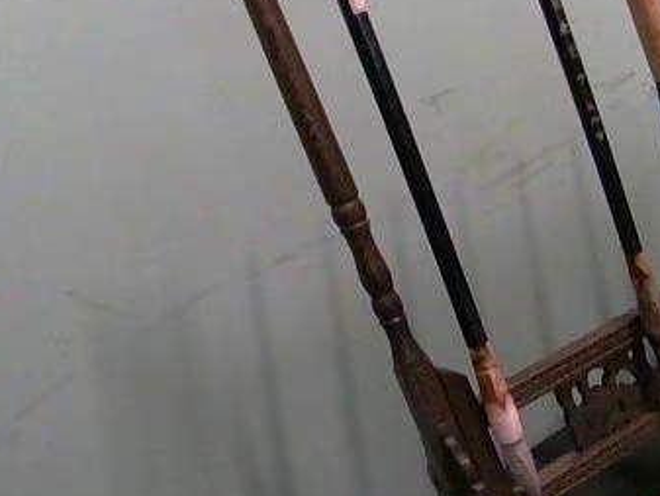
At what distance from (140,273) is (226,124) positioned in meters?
0.08

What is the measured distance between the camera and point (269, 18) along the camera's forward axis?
0.24 meters

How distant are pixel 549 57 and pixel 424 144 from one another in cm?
9.1

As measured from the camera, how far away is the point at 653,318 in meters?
0.30

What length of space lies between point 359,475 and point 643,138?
253mm

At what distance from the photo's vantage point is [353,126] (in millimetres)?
396

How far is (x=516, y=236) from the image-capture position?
42.9cm

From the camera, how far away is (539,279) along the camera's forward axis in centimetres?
43.4

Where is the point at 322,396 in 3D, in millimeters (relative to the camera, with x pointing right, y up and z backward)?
(-4, -78, -401)

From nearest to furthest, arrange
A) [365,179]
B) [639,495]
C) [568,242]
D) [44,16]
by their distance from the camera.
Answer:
[639,495]
[44,16]
[365,179]
[568,242]

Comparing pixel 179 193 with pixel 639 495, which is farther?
pixel 179 193

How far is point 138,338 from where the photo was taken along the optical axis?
0.37 meters

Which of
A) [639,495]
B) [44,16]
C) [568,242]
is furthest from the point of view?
[568,242]

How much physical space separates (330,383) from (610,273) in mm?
177

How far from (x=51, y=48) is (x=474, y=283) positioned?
0.24 meters

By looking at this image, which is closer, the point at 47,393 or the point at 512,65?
the point at 47,393

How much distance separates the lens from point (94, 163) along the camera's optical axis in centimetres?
35.7

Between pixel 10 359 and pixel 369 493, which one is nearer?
pixel 10 359

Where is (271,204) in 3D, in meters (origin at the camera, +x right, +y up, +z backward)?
(-0.029, 0.021, -0.386)

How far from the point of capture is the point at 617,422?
29.5 cm

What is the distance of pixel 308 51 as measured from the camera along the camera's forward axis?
38.4 centimetres

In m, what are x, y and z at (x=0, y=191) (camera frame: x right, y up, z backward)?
(-0.148, 0.025, -0.345)

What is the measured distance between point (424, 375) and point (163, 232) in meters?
0.16
